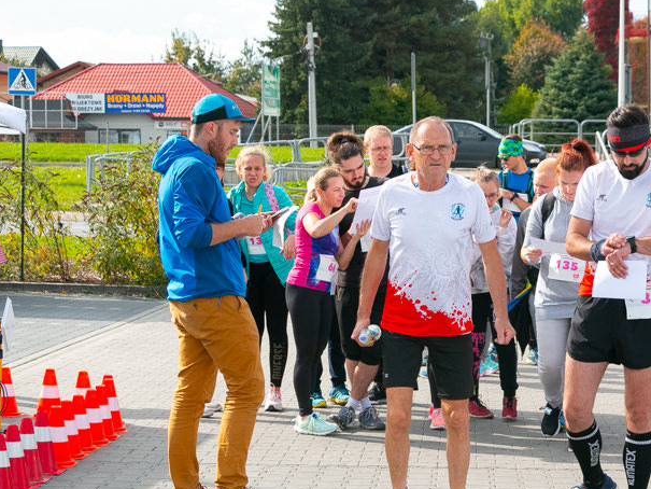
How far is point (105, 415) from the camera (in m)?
7.688
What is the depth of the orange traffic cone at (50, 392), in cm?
735.5
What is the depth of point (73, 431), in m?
7.152
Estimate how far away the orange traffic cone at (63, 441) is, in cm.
694.9
